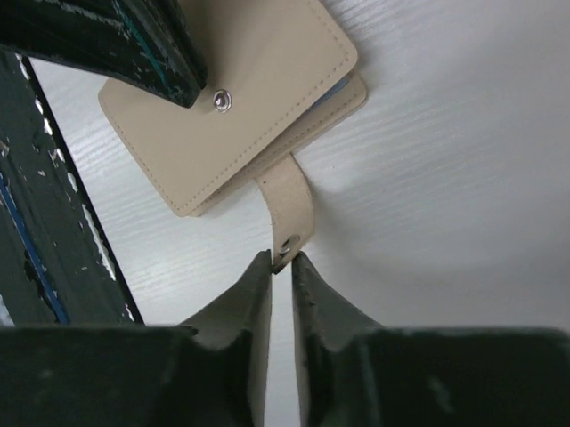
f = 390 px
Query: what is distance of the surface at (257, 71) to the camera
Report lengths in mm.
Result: It's 143 millimetres away.
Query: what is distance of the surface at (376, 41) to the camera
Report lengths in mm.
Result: It's 142 millimetres away.
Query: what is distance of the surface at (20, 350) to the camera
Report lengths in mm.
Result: It's 33 millimetres away.
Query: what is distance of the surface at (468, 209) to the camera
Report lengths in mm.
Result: It's 144 millimetres away.
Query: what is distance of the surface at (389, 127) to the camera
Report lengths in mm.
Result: It's 148 millimetres away.
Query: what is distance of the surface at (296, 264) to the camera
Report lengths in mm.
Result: It's 126 millimetres away.
